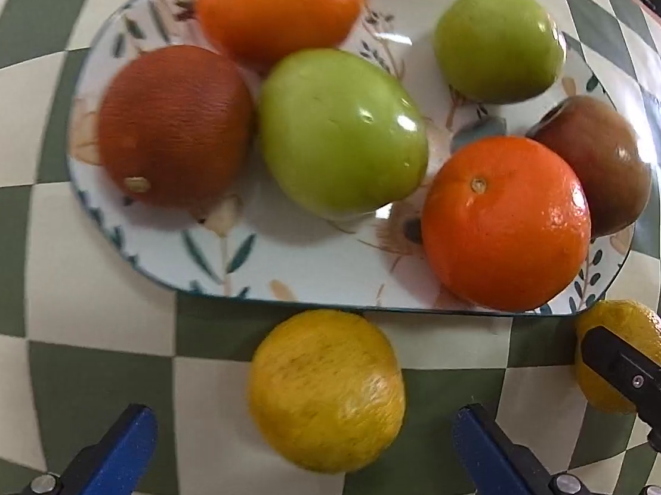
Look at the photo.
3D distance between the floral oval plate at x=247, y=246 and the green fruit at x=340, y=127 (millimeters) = 59
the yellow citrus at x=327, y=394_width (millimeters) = 49
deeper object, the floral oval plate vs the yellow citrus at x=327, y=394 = floral oval plate
